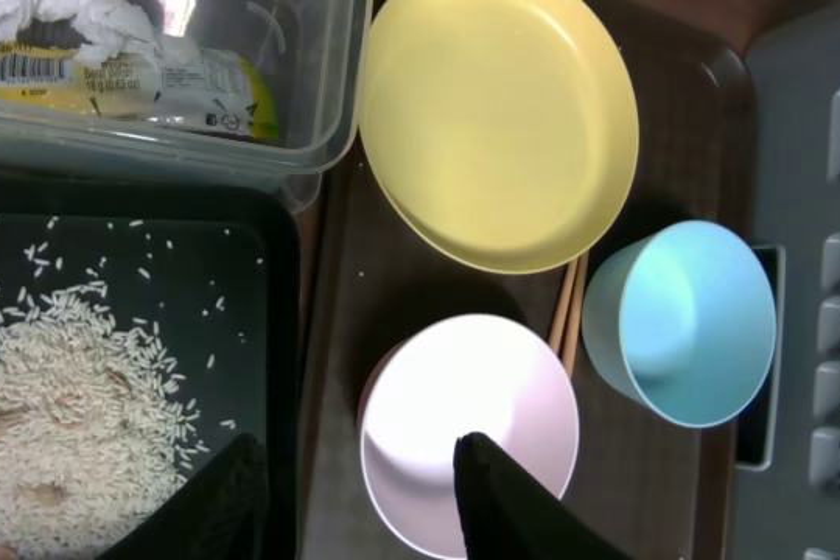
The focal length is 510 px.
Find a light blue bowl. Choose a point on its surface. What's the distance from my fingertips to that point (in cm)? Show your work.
Where the fingertips would meet: pixel (351, 460), depth ~ 9.5 cm
Light blue bowl: pixel (680, 302), depth ~ 33.4 cm
Ahead = object depth - fingertip depth = 33.4 - 9.5 = 23.9 cm
Right of the fingertips ~ 21.7 cm
Down from the fingertips ~ -2.0 cm
Distance = sqrt(ahead**2 + right**2 + down**2) = sqrt(23.9**2 + 21.7**2 + (-2.0)**2) = 32.3 cm
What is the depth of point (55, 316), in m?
0.235
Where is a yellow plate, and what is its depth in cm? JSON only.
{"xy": [500, 133], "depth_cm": 30.8}
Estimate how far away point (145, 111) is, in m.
0.221
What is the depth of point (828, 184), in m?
0.316
